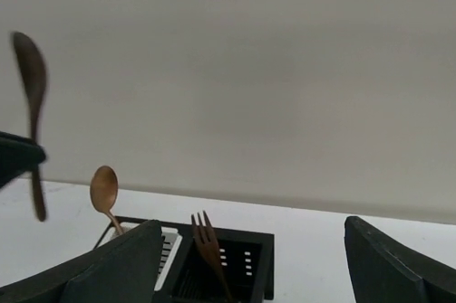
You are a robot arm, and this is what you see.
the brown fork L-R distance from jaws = Left: 0.059 metres
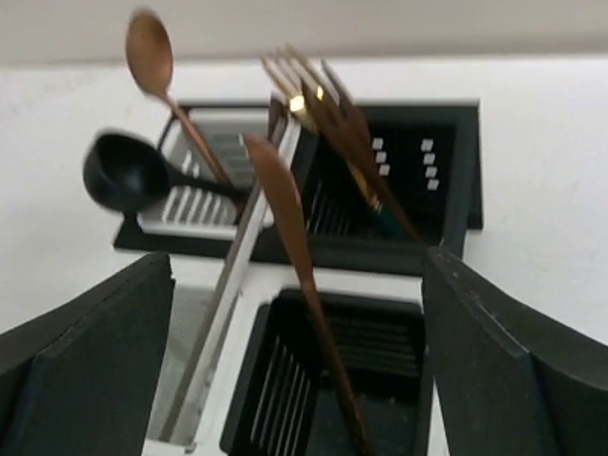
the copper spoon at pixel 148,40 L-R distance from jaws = Left: 0.095 metres
